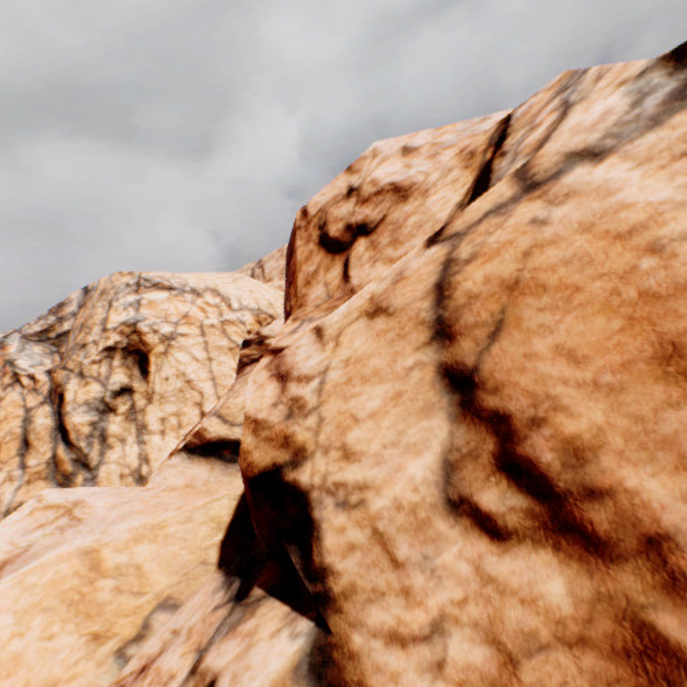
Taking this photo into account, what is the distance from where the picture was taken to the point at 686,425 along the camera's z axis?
231 centimetres

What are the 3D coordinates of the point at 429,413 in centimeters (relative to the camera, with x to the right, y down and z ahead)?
(65, 53, 326)

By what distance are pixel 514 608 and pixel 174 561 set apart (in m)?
5.23

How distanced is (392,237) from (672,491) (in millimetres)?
4330

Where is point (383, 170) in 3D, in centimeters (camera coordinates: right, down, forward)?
(60, -258, 687)

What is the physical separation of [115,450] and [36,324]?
34.2 feet

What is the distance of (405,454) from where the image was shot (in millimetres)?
3230

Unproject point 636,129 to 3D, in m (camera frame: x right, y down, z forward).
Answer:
(2.17, -1.57, 3.39)

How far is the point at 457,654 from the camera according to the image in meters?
2.55

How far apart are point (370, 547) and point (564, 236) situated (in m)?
2.65

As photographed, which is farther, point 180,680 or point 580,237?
point 180,680

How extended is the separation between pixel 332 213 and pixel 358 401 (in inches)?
175

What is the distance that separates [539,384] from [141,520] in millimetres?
6431

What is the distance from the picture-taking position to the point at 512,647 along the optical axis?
95.5 inches

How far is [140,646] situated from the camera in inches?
203

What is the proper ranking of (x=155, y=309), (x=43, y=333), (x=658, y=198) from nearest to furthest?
(x=658, y=198) < (x=155, y=309) < (x=43, y=333)

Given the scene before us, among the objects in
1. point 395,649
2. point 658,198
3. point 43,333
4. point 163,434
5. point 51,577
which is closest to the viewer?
point 395,649

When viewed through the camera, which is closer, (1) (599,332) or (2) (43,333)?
(1) (599,332)

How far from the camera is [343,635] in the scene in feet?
9.59

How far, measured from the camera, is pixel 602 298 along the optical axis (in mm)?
2827

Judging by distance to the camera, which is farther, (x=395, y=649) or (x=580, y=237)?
(x=580, y=237)

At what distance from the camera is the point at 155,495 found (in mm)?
7438

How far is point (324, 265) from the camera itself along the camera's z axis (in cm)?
711
